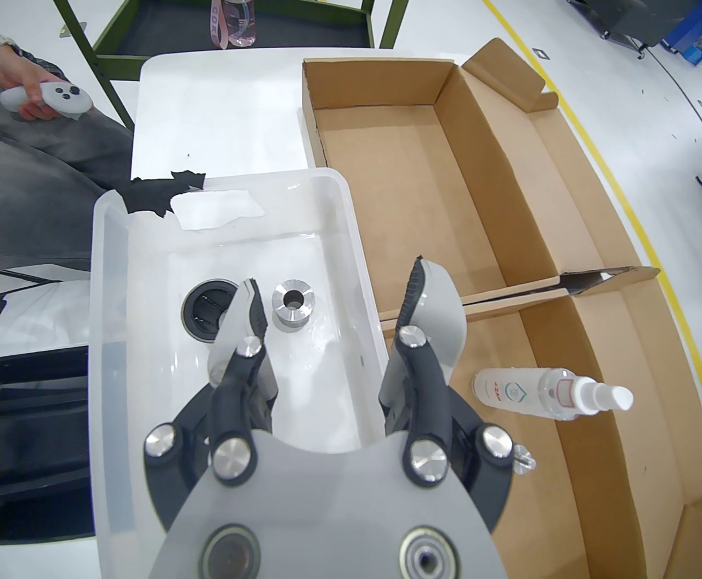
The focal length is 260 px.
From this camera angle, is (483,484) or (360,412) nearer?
(483,484)

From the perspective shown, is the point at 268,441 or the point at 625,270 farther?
the point at 625,270

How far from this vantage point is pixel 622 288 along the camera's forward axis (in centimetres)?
34.4

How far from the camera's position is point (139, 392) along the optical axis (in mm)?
240

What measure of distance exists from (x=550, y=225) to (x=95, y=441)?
0.442 metres

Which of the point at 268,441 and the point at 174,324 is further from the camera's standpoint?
the point at 174,324

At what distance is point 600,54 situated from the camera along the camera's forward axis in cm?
189.8

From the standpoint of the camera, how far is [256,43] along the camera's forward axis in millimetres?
652

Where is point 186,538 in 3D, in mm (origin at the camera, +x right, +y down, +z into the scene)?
(-29, 49, 45)

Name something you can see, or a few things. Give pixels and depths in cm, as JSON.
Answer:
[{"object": "bin", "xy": [351, 219], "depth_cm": 21.5}, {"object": "silver metal bushing", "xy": [295, 303], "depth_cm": 24.9}]

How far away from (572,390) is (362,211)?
263mm

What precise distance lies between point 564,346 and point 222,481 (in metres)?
0.336

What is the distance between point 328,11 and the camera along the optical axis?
2.282ft

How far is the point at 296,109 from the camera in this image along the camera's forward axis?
37.0cm

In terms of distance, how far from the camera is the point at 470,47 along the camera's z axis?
4.943 ft

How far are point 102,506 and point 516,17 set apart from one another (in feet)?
10.069

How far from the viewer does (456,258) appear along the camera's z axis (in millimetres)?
324

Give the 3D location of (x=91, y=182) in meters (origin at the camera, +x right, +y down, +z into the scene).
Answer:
(-0.427, -0.162, 0.425)
